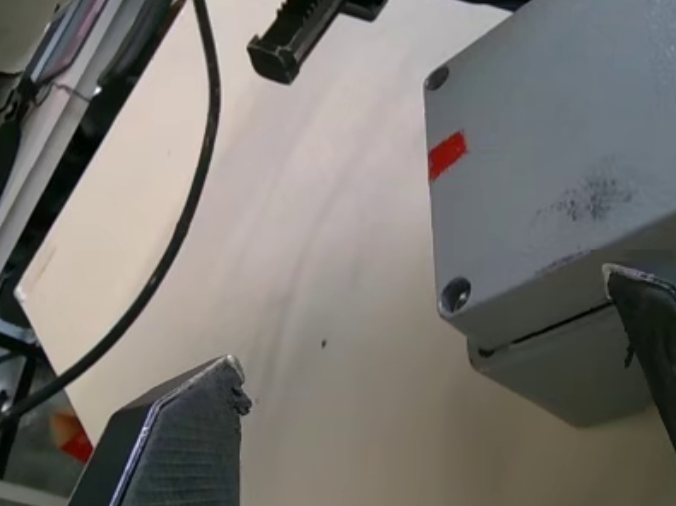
Q1. For my depth test, please say which of the grey box at pixel (603, 125) and the spot at (637, 279) is the farther object. Tell me briefly.
A1. The grey box at pixel (603, 125) is more distant.

Q2. Depth check: is the spot at (505, 482) in front of the spot at (254, 241) from the camera's point of view? Write 1 for yes and 0 for no.
A2. 1

Q3. what is distance of the spot at (652, 300) to the camera
Roughly is fine. Tell me briefly.
A3. 83mm, roughly.

Q4. What's the camera depth reading for the spot at (589, 349)? Roughly is fine. Tell me briefly.
A4. 124mm.

Q5. please estimate depth for the spot at (272, 255)
Roughly is fine. Tell me briefly.
A5. Its depth is about 292mm.

